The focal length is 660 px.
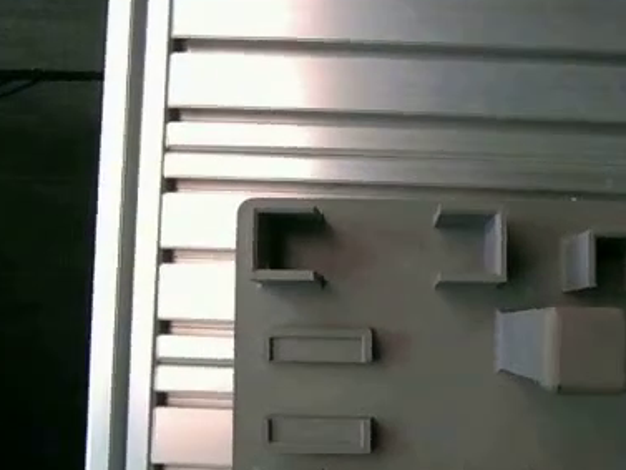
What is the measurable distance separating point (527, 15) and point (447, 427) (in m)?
0.233

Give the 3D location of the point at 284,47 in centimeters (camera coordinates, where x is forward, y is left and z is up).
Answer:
(38.7, 1.5, 10.5)

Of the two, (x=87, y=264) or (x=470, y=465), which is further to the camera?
(x=87, y=264)

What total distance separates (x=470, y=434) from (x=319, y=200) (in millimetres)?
151

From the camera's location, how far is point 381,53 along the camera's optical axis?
38.0 cm

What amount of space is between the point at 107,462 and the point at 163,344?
72 mm

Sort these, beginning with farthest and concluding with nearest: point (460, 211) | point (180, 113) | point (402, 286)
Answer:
1. point (180, 113)
2. point (402, 286)
3. point (460, 211)

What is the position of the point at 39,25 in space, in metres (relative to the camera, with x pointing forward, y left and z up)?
(1.297, 0.498, 0.380)

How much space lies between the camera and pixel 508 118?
36.5 cm

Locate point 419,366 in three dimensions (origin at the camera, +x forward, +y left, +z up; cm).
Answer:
(34.5, -5.7, -7.0)

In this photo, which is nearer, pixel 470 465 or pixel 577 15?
pixel 470 465

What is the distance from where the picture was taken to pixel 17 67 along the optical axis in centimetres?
129.1

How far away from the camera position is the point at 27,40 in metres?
1.296

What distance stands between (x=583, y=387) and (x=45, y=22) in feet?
4.288

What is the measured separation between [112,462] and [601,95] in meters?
0.340

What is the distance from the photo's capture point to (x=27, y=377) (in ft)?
3.954

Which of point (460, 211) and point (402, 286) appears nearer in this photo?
point (460, 211)

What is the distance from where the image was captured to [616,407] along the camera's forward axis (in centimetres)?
33.3

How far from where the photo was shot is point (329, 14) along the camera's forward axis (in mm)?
385

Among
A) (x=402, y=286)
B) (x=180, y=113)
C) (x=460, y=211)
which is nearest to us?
(x=460, y=211)

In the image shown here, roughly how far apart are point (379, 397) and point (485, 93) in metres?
0.178

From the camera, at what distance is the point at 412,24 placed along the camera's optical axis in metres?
0.378

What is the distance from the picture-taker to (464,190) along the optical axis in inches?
14.29
